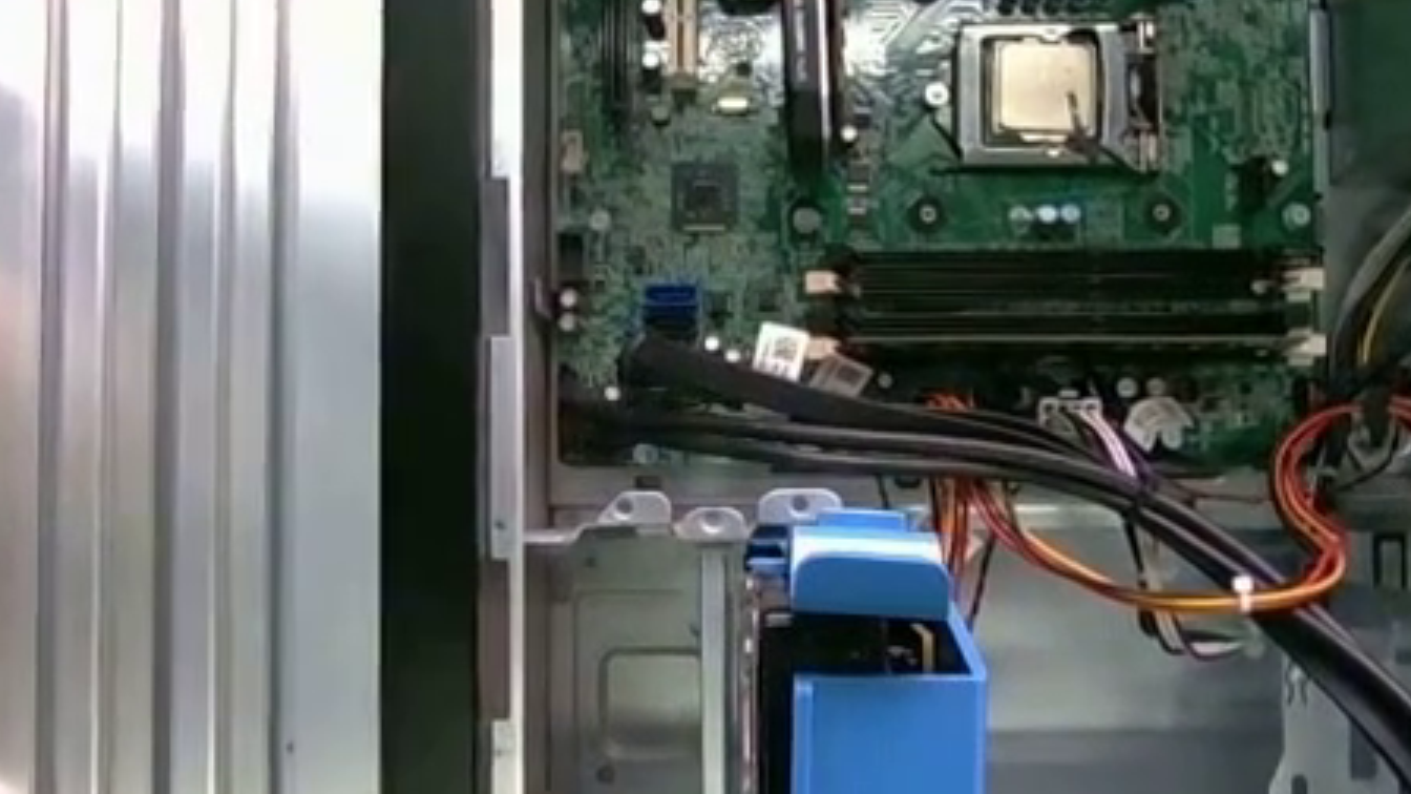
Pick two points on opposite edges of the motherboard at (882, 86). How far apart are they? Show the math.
True size ≈ 24.1 cm
Edges: (559, 86), (1308, 86)
Apparent size = 1308 - 559 = 749 px
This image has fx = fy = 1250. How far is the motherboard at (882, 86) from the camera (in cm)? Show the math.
Distance = focal length · true size / apparent size = 1250 · 24.1 / 749 = 40.2 cm
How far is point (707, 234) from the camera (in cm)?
39.7
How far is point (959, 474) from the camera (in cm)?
32.9
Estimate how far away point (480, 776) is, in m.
0.240
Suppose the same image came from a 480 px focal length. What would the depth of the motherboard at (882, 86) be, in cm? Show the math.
Distance = focal length · true size / apparent size = 480 · 24.1 / 749 = 15.4 cm
